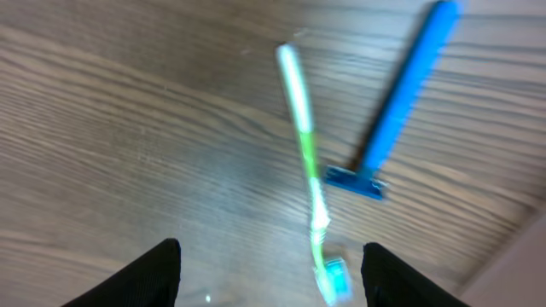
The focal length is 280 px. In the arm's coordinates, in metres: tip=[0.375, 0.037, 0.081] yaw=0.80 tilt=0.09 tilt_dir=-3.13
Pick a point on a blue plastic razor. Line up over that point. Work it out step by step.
Blue plastic razor: pixel (359, 182)
Spot straight below the gripper: (282, 152)
Gap right in the image ≈ 0.052 m
Gap up in the image ≈ -0.018 m
Image right, in the arm's axes = (cos(yaw), sin(yaw)) = (cos(0.80), sin(0.80)) = (0.697, 0.717)
Image up, in the arm's axes = (-sin(yaw), cos(yaw)) = (-0.717, 0.697)
Move = gap right × image right + gap up × image up = 0.052 × (0.697, 0.717) + (-0.018) × (-0.717, 0.697) = (0.049, 0.025) m
Target = tip + move = (0.375, 0.037) + (0.049, 0.025) = (0.424, 0.062) m
Length of the move = √(0.049² + 0.025²) = 0.055 m
Lined up already (within 0.02 m)? 0.055 ≥ 0.02, so no
